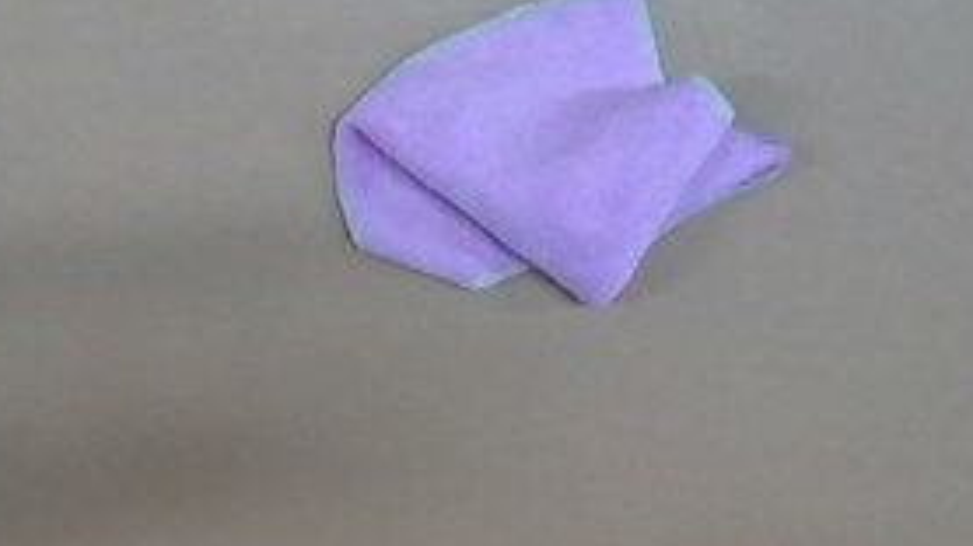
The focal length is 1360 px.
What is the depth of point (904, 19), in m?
0.590
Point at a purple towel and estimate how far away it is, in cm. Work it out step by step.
Position in the image: (533, 141)
Opposite edges: (399, 261), (660, 66)
Apparent size = √((660 - 399)² + (261 - 66)²) = 326 px
Real size ≈ 14.3 cm
Depth = focal length × real size / apparent size = 1360 × 14.3 / 326 = 59.7 cm
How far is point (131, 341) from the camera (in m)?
0.625
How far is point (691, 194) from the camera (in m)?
0.583
